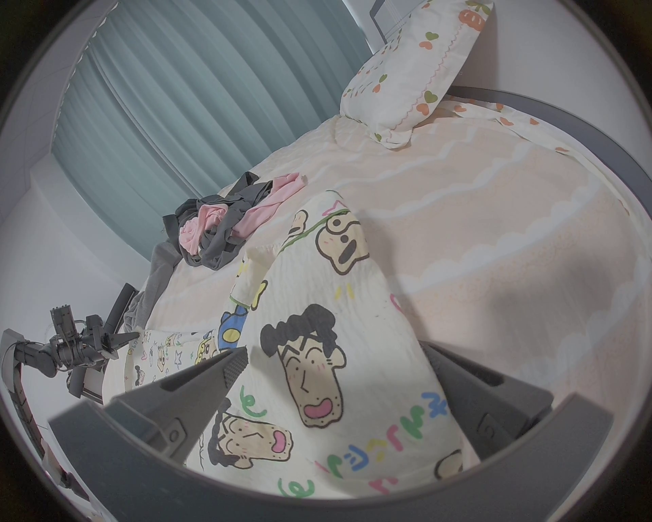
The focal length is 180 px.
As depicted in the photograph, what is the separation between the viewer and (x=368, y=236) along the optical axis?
0.142 meters

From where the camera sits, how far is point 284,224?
227 millimetres

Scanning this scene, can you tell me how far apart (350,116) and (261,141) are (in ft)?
2.858

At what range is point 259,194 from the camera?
37.1cm

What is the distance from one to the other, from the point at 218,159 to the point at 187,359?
1.455 m

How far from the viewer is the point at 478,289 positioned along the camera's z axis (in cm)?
7.6

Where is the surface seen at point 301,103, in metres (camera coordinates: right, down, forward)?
(-0.157, -1.016, 0.889)

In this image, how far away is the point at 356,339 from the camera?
8.3 cm

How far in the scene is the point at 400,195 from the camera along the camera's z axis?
15.5cm

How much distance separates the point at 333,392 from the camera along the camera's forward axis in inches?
2.85

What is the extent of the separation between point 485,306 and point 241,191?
1.699 feet

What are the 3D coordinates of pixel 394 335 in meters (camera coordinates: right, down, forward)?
(0.033, 0.035, 0.077)

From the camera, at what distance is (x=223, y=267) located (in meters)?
0.247

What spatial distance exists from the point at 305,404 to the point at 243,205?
32.4 centimetres

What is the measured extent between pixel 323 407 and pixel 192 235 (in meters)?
0.350

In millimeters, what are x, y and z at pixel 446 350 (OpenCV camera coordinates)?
(57, 42, 68)

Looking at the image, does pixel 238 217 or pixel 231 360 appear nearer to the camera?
pixel 231 360

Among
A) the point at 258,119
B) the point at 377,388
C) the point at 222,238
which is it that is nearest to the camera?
the point at 377,388

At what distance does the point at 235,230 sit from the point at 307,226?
0.199 meters

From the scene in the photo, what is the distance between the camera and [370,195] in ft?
0.579

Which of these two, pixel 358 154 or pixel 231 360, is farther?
pixel 358 154

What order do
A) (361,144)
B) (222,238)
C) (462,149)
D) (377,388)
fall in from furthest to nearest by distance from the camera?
(361,144), (222,238), (462,149), (377,388)

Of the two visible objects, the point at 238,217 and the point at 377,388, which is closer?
the point at 377,388
